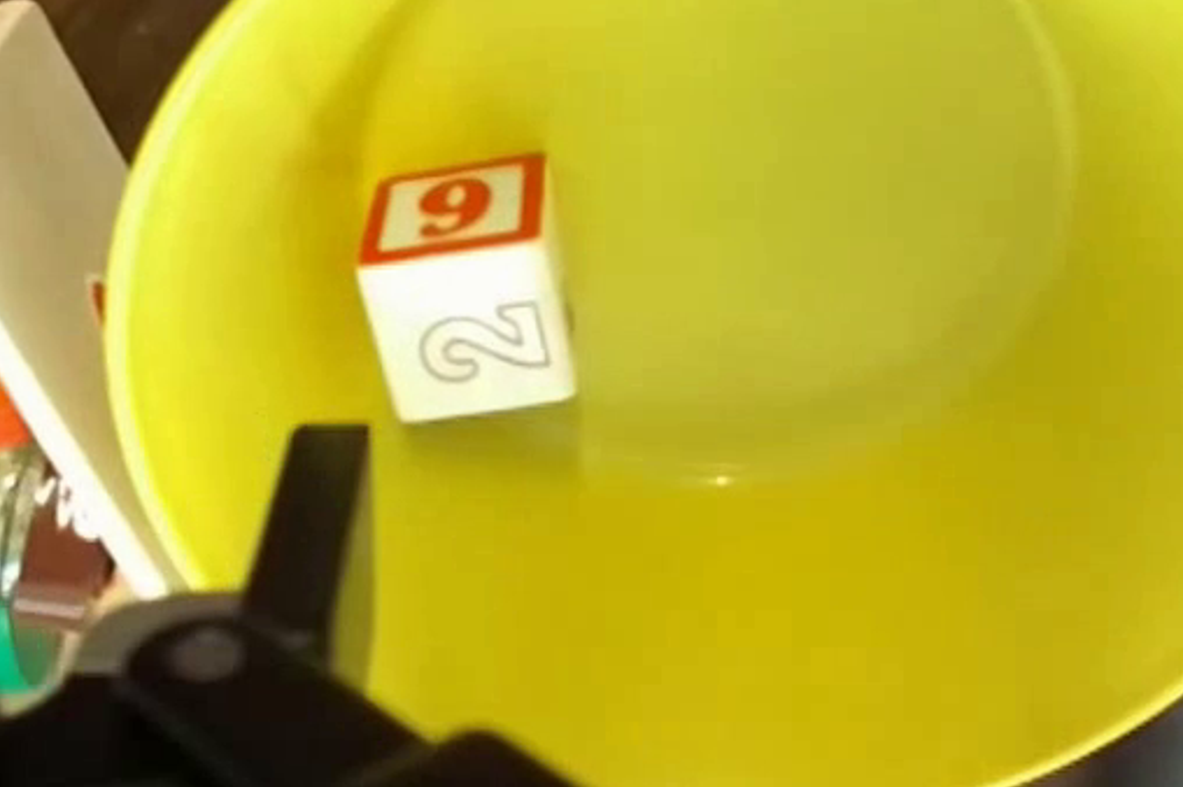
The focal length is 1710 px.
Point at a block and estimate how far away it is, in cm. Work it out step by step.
Position in the image: (457, 243)
Endpoints: (446, 169), (477, 412)
Size in the image = √((477 − 446)² + (412 − 169)²) = 245 px
Physical size ≈ 4.0 cm
Depth = focal length × physical size / size in the image = 1710 × 4.0 / 245 = 27.9 cm
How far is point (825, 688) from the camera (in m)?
0.292
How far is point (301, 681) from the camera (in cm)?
11.2
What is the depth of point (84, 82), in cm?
28.7
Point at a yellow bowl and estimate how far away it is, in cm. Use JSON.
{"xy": [932, 91], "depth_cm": 27.4}
